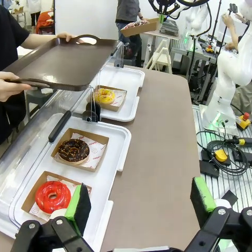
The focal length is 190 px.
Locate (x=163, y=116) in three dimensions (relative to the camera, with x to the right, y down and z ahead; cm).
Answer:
(15.2, -4.0, 77.1)

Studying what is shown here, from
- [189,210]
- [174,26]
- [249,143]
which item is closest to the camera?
[189,210]

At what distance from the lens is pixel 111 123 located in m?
0.698

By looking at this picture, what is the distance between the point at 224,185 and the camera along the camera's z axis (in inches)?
27.93

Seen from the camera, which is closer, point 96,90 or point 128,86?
point 96,90

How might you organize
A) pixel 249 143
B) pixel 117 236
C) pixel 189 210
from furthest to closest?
pixel 249 143
pixel 189 210
pixel 117 236

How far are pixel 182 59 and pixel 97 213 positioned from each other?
2939 millimetres

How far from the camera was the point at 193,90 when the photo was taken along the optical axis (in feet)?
8.697

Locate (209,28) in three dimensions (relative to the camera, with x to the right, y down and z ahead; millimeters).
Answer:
(1156, -1342, 2211)

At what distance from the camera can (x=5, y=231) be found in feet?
1.100

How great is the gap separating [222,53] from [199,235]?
102.5 cm

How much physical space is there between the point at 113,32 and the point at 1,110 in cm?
269.2

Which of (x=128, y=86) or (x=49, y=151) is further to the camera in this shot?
(x=128, y=86)

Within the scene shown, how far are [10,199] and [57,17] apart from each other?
2.966 metres

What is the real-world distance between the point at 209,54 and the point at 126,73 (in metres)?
1.610

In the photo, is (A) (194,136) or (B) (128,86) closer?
(A) (194,136)

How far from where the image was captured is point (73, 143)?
0.562m

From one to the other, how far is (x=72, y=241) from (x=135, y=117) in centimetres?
66.8

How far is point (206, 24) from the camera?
7.591 feet

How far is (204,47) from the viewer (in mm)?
2243

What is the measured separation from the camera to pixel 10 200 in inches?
10.33

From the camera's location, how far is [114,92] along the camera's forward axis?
0.817 metres

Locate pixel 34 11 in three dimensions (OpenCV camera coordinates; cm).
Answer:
(-199.2, -252.5, 329.8)
